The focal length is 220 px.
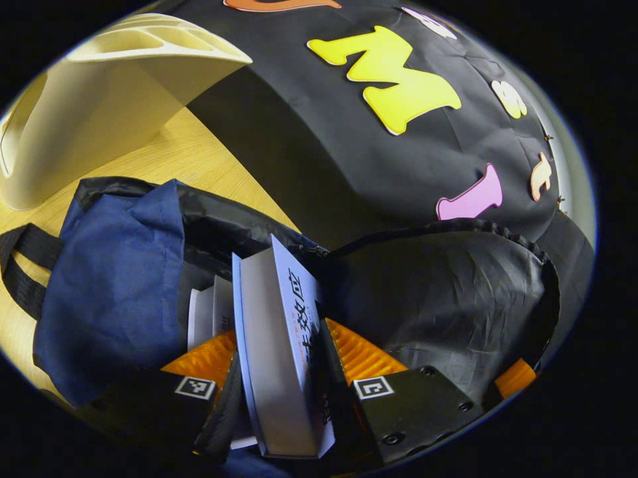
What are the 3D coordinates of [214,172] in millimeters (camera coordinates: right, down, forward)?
(-195, -147, 351)

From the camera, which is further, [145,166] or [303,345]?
[145,166]

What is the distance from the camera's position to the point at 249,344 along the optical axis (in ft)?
0.325

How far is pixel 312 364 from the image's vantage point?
3.92 inches

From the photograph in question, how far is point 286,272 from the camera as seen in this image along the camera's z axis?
13.0cm

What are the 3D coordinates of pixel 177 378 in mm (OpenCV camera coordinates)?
(-55, 67, 53)

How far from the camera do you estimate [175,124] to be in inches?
11.30

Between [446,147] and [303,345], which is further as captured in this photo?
[446,147]

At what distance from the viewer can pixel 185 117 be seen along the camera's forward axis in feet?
1.061

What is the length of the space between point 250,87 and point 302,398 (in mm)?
546

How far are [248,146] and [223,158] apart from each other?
0.221 ft

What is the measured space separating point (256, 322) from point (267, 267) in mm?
38

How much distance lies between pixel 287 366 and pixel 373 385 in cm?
4.4

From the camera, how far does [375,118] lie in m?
0.397

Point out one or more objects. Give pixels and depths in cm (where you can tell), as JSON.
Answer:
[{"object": "blue schoolbag", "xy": [121, 285]}, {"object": "pale book", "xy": [280, 332], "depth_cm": 9.8}, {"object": "wooden table", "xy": [179, 159], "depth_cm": 27.3}, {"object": "white bookshelf", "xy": [81, 113]}]

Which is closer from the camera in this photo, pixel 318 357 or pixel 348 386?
pixel 348 386

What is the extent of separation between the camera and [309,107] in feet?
1.233

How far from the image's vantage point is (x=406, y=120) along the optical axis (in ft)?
1.302
